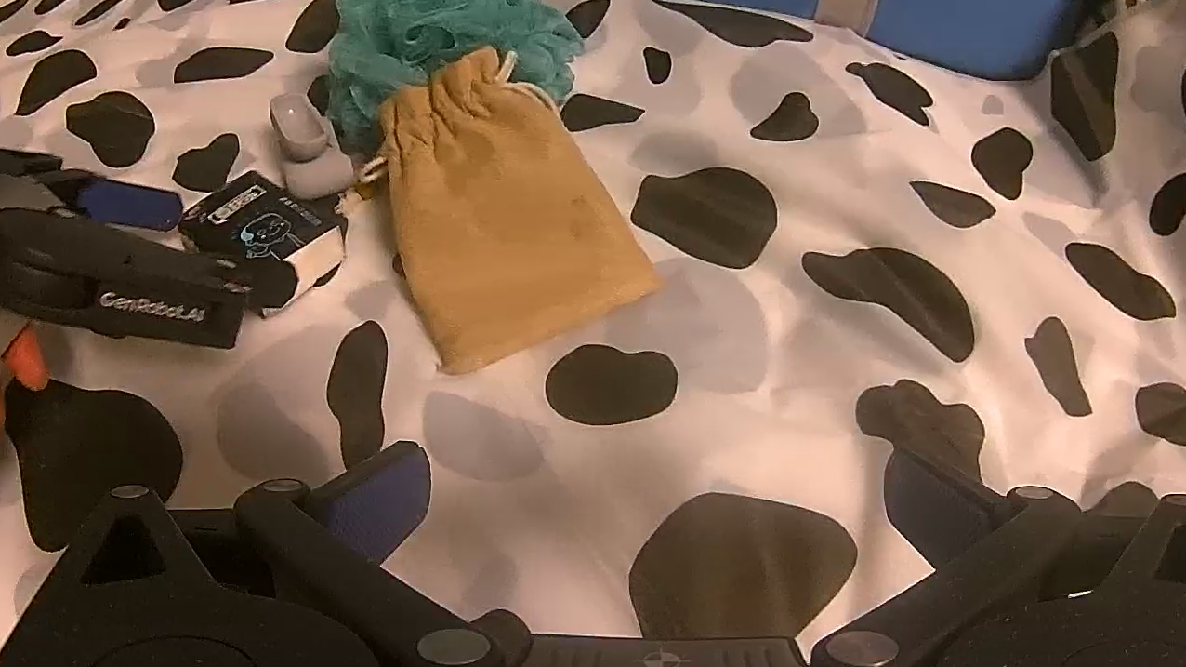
Question: In a NumPy image array indexed as img[row, col] with row 0 at the top, is the row index of the tan drawstring fabric pouch @ column 512, row 242 smaller than that of the teal loofah @ column 409, row 20?
Answer: No

Question: If the camera pans steadily, which direction, left or right, keeps the teal loofah @ column 409, row 20 in view the longest?
Answer: Left

